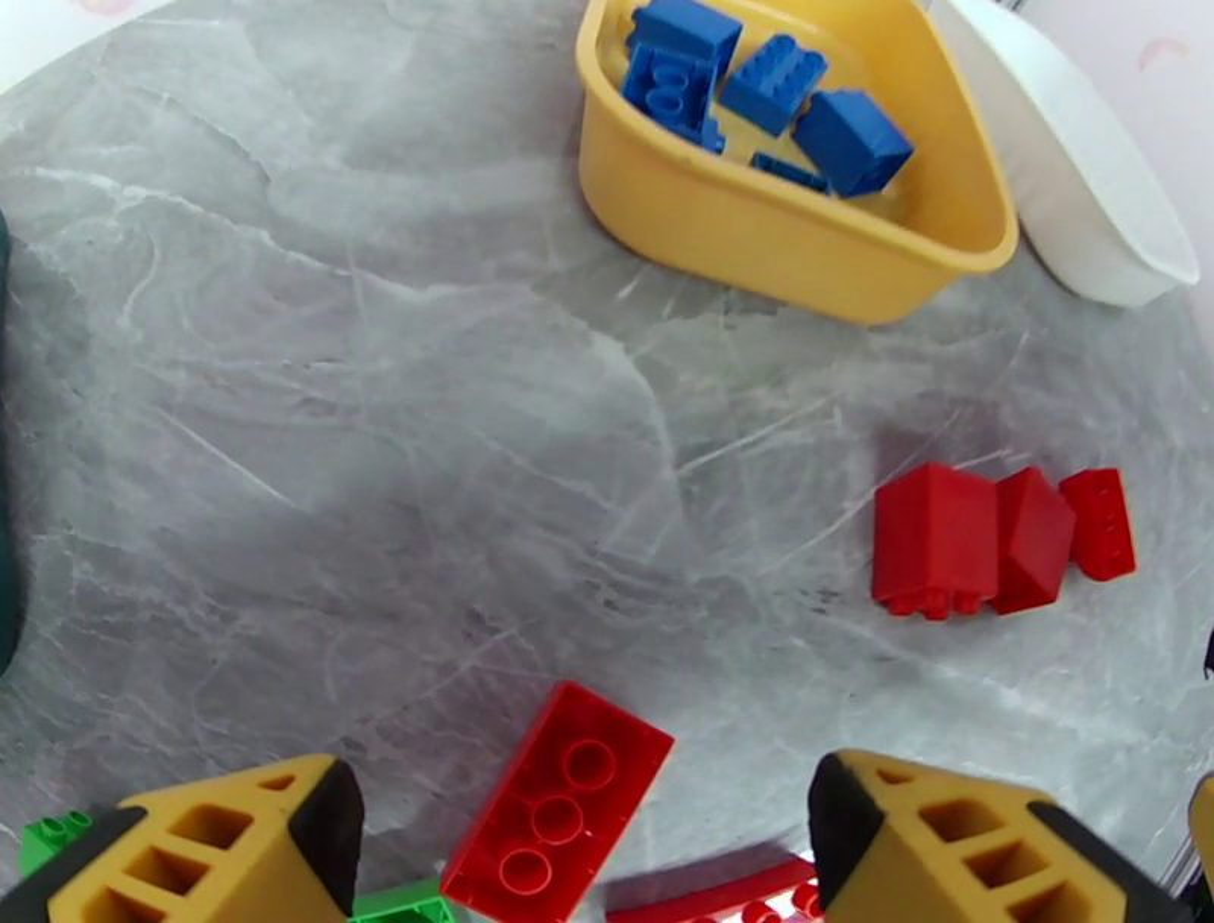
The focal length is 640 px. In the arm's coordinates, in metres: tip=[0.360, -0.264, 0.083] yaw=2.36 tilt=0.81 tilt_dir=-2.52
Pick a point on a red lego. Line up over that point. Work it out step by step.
Red lego: at (571, 790)
Where the gripper would land: (557, 752)
Error right in the image: about 0.003 m
Error up in the image: about -0.010 m
Image right, in the arm's axes = (cos(yaw), sin(yaw)) = (cos(2.36), sin(2.36)) = (-0.710, 0.704)
Image up, in the arm's axes = (-sin(yaw), cos(yaw)) = (-0.704, -0.710)
Move = error right * image right + error up * image up = 0.003 * (-0.710, 0.704) + (-0.010) * (-0.704, -0.710) = (0.005, 0.009) m
New position = tip + move = (0.360, -0.264) + (0.005, 0.009) = (0.365, -0.255) m
Distance to move = sqrt(0.005^2 + 0.009^2) = 0.010 m
Lined up already (within 0.02 m)? 0.010 < 0.02, so yes
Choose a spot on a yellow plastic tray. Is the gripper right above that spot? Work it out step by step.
Yellow plastic tray: at (701, 213)
Where the gripper would land: (557, 752)
Error right in the image: about 0.037 m
Error up in the image: about 0.143 m
Image right, in the arm's axes = (cos(yaw), sin(yaw)) = (cos(2.36), sin(2.36)) = (-0.710, 0.704)
Image up, in the arm's axes = (-sin(yaw), cos(yaw)) = (-0.704, -0.710)
Move = error right * image right + error up * image up = 0.037 * (-0.710, 0.704) + 0.143 * (-0.704, -0.710) = (-0.127, -0.075) m
New position = tip + move = (0.360, -0.264) + (-0.127, -0.075) = (0.233, -0.339) m
Distance to move = sqrt((-0.127)^2 + (-0.075)^2) = 0.147 m
Lined up (within 0.02 m)? 0.147 >= 0.02, so no
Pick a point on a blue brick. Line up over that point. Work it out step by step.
Blue brick: at (777, 78)
Where the gripper would land: (557, 752)
Error right in the image: about 0.092 m
Error up in the image: about 0.259 m
Image right, in the arm's axes = (cos(yaw), sin(yaw)) = (cos(2.36), sin(2.36)) = (-0.710, 0.704)
Image up, in the arm's axes = (-sin(yaw), cos(yaw)) = (-0.704, -0.710)
Move = error right * image right + error up * image up = 0.092 * (-0.710, 0.704) + 0.259 * (-0.704, -0.710) = (-0.248, -0.119) m
New position = tip + move = (0.360, -0.264) + (-0.248, -0.119) = (0.112, -0.383) m
Distance to move = sqrt((-0.248)^2 + (-0.119)^2) = 0.275 m
Lined up already (within 0.02 m)? 0.275 >= 0.02, so no
